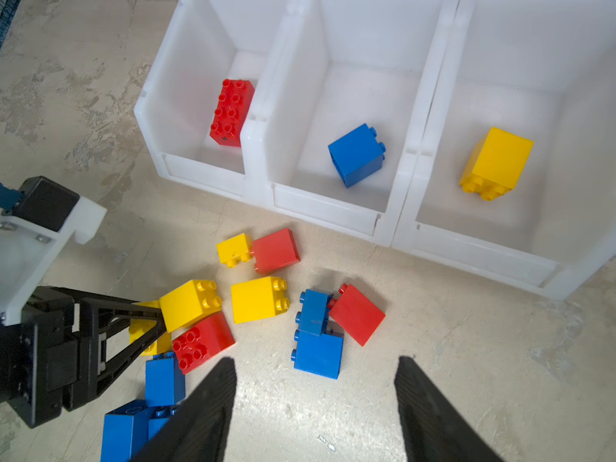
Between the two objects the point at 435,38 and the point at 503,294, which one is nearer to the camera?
the point at 435,38

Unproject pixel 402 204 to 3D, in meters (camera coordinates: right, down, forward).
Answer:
(0.066, -0.017, 0.181)

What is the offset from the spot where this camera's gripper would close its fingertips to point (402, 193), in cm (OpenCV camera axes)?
(6.3, -7.3, 8.1)

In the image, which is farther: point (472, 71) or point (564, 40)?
point (472, 71)

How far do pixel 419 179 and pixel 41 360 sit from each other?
260 millimetres

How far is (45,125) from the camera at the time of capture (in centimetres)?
37.9

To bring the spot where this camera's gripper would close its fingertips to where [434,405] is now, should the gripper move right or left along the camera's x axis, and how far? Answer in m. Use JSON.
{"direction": "right", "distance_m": 0.032}

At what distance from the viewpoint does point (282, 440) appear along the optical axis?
23.4 cm

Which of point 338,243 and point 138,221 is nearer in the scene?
point 338,243

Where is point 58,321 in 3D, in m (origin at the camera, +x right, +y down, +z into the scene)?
(-0.163, 0.055, 0.176)

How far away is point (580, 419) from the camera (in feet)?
0.61

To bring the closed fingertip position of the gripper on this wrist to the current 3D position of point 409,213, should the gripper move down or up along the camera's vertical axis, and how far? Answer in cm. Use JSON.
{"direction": "up", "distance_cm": 6.1}

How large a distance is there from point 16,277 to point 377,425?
0.28 metres

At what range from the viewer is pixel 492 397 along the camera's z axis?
0.661ft

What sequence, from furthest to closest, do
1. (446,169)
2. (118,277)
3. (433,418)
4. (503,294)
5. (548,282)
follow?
(118,277)
(446,169)
(503,294)
(548,282)
(433,418)

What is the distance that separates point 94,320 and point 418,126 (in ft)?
0.85

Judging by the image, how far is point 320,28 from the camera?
0.23 m

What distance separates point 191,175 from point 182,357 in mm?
161

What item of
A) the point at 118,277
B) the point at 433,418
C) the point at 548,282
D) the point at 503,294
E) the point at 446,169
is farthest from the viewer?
the point at 118,277

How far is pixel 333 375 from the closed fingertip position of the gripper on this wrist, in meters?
0.14

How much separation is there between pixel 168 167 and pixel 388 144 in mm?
220

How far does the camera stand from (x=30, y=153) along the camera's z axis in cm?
37.6

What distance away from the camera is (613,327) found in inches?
7.50

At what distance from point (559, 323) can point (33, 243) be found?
0.39 metres

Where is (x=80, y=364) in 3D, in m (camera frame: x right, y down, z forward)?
(-0.157, 0.086, 0.186)

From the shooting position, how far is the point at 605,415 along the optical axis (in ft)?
0.60

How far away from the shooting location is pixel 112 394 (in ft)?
0.92
